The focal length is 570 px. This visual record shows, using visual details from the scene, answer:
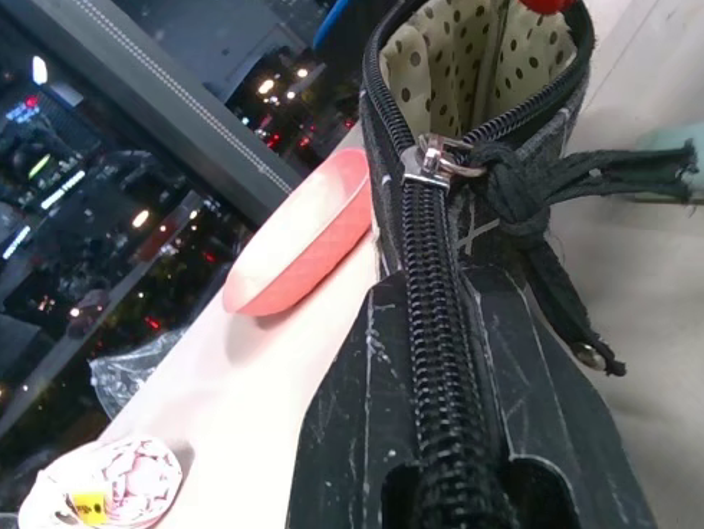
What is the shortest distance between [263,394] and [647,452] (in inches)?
10.06

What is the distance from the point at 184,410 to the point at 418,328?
42.6 centimetres

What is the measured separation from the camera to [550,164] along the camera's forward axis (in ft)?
0.397

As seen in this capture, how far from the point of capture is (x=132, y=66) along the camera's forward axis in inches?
27.44

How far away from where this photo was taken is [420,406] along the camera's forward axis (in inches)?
2.44

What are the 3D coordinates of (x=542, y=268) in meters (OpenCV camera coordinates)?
(0.037, 0.001, 0.109)

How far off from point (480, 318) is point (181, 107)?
75.4 cm

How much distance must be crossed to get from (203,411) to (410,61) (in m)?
0.328

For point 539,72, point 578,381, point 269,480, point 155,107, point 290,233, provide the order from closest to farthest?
point 578,381 → point 539,72 → point 269,480 → point 290,233 → point 155,107

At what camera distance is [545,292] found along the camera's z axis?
0.369 feet

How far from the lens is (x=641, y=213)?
0.187 meters

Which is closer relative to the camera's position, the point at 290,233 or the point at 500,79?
the point at 500,79

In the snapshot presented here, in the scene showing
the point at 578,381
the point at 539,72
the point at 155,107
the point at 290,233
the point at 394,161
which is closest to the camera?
the point at 578,381

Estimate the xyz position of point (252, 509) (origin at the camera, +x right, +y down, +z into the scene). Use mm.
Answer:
(-46, 113, 266)

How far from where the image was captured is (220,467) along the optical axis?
0.325 m

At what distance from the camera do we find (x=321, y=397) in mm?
67

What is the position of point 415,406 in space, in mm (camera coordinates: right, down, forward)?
(7, 16, 63)

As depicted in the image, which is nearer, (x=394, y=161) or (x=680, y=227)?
(x=394, y=161)

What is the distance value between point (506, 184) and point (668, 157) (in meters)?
0.065

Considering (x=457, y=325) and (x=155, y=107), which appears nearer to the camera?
(x=457, y=325)

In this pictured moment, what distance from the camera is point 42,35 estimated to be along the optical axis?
2.247 ft

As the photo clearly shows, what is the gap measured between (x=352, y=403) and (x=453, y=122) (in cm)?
13.3

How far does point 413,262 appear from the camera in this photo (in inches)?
3.06
